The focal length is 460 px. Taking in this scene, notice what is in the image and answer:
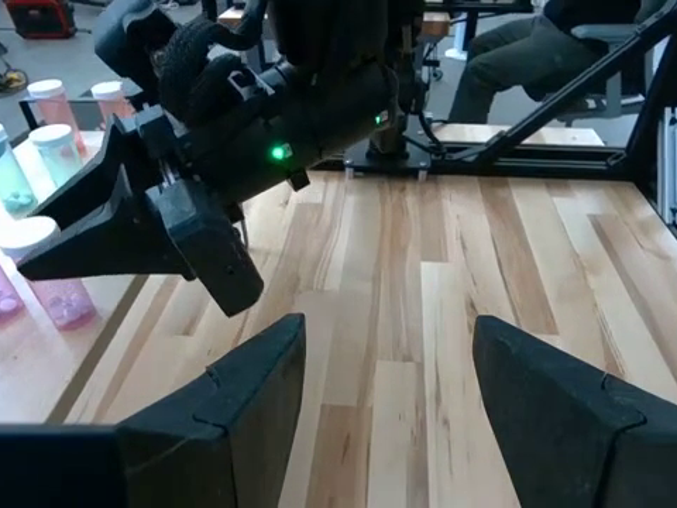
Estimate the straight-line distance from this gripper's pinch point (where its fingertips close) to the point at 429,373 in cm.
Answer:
32.2

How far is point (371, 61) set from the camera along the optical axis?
0.752 ft

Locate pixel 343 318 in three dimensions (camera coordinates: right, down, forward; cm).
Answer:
(0.6, 6.6, 46.7)

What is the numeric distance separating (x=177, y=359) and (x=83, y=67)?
4.064 metres

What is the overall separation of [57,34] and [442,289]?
5070mm

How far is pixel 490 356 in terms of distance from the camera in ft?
0.309

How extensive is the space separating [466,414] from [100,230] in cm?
30.7

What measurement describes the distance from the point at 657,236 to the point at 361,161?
407mm

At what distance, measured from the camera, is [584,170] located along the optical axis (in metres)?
0.663

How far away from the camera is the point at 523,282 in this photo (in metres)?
0.499

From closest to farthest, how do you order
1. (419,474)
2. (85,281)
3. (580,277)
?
(85,281) → (419,474) → (580,277)

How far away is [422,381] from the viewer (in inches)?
15.92

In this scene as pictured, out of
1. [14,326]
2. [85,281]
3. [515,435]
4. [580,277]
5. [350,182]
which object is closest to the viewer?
[515,435]

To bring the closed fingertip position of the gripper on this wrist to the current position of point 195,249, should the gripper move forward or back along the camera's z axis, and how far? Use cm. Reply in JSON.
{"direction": "forward", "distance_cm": 7.9}

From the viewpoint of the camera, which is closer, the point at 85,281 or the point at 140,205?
the point at 140,205

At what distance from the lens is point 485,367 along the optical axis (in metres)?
0.097

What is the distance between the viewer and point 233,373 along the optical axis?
74 mm

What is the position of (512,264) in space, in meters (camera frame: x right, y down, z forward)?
(0.203, 0.012, 0.523)

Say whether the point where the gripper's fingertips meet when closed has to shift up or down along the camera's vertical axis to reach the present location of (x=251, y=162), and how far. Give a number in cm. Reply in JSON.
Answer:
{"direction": "up", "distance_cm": 6.7}

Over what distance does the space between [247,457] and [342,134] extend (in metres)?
0.203

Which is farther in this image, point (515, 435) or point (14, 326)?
point (14, 326)

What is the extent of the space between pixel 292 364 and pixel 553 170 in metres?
0.683

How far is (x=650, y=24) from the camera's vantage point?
53.4 cm

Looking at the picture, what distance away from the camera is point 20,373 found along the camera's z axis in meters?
0.244

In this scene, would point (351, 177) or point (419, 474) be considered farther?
point (351, 177)

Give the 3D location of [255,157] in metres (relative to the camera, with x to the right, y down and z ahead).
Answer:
(-0.042, -0.049, 0.236)

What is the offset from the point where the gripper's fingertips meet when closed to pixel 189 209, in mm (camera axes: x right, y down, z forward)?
(-76, -38, 82)
